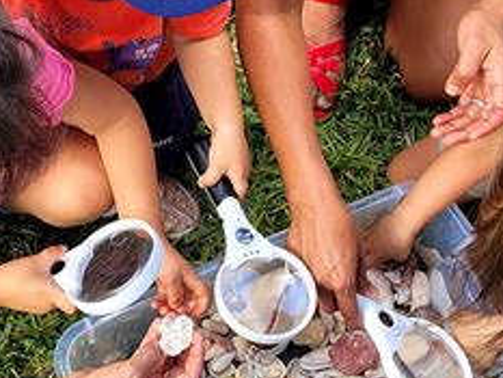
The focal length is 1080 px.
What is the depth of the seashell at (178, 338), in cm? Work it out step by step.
Edges: (175, 315), (175, 357)
Actual size: about 5.0 cm
Apparent size = 357 - 315 = 42 px
Distance from the camera = focal length * actual size / apparent size = 1080 * 5.0 / 42 = 128.6 cm
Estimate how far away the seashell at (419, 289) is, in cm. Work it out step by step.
Edges: (419, 271), (420, 310)
Actual size: about 5.2 cm
Apparent size = sqrt((420 - 419)^2 + (310 - 271)^2) = 39 px
Distance from the camera = focal length * actual size / apparent size = 1080 * 5.2 / 39 = 144.0 cm
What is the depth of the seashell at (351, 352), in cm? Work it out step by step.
Edges: (329, 354), (378, 354)
Actual size: about 6.1 cm
Apparent size = 378 - 329 = 49 px
Distance from the camera = focal length * actual size / apparent size = 1080 * 6.1 / 49 = 134.4 cm
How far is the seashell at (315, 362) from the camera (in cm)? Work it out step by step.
Edges: (298, 365), (330, 357)
Actual size: about 4.2 cm
Apparent size = sqrt((330 - 298)^2 + (365 - 357)^2) = 33 px
Distance from the camera = focal length * actual size / apparent size = 1080 * 4.2 / 33 = 137.5 cm
